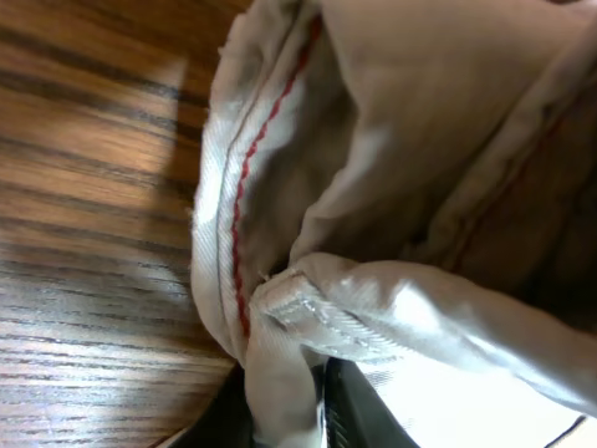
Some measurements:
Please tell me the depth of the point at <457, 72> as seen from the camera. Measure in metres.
roughly 0.069 metres
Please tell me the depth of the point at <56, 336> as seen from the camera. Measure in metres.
roughly 0.078 metres
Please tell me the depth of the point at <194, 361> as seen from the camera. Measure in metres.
roughly 0.091 metres
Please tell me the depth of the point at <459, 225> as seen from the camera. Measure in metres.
roughly 0.082 metres
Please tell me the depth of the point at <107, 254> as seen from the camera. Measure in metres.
roughly 0.071 metres
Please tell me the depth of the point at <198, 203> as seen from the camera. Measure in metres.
roughly 0.070 metres
